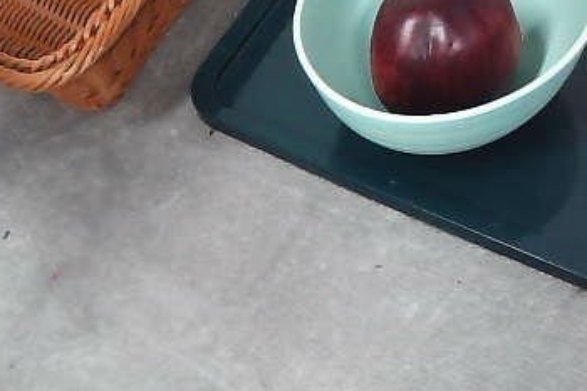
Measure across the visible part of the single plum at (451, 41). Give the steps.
Physical size ≈ 6.0 cm
Edges: (371, 41), (520, 41)
Size in pixels = 520 − 371 = 149 px
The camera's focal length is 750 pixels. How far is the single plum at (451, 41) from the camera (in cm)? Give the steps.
Depth = focal length × physical size ÷ size in pixels = 750 × 6.0 ÷ 149 = 30.2 cm
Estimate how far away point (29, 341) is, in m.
0.371
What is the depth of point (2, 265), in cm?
39.6
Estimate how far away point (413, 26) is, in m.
0.309
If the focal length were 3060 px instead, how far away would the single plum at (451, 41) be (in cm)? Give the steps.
Depth = focal length × physical size ÷ size in pixels = 3060 × 6.0 ÷ 149 = 123.2 cm
